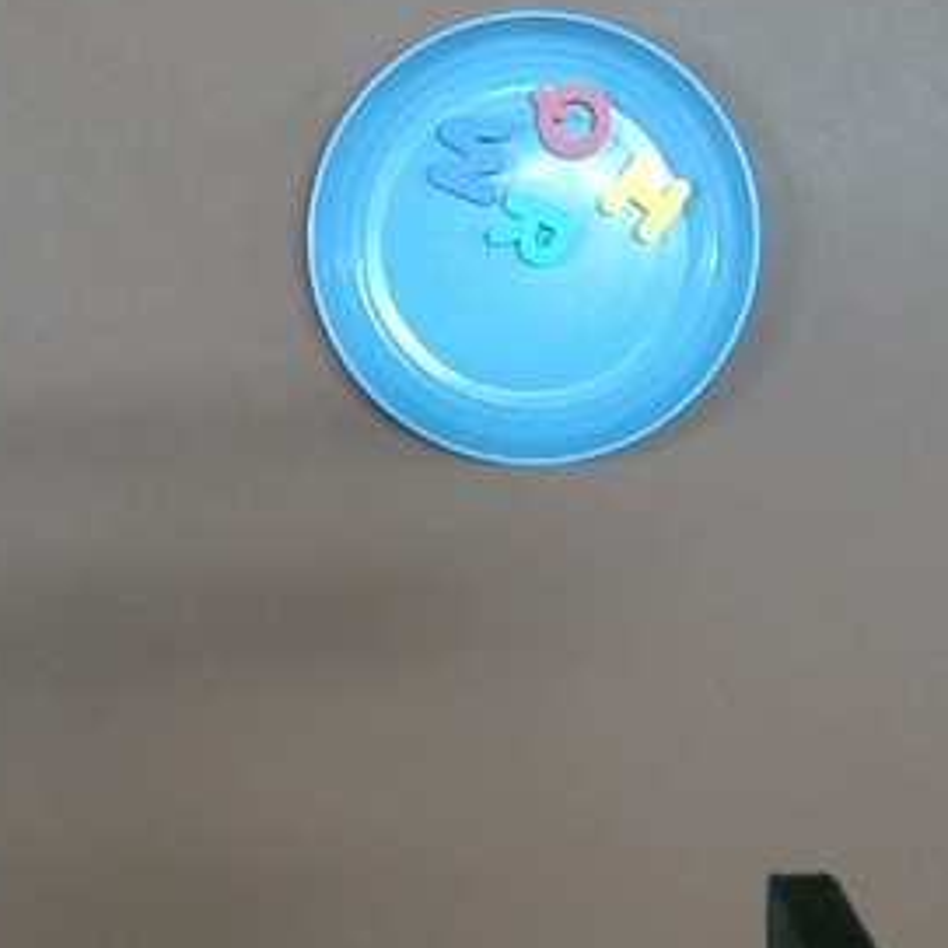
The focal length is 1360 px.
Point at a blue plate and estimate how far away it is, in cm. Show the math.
Pixel: (536, 190)
Edge pixels: (309, 237), (760, 237)
Span in pixels = 760 - 309 = 451 px
Physical span ~ 19.8 cm
Distance from the camera = focal length * physical span / span in pixels = 1360 * 19.8 / 451 = 59.7 cm
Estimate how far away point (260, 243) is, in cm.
62.5
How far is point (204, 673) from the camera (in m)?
0.648
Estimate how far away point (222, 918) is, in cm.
65.9
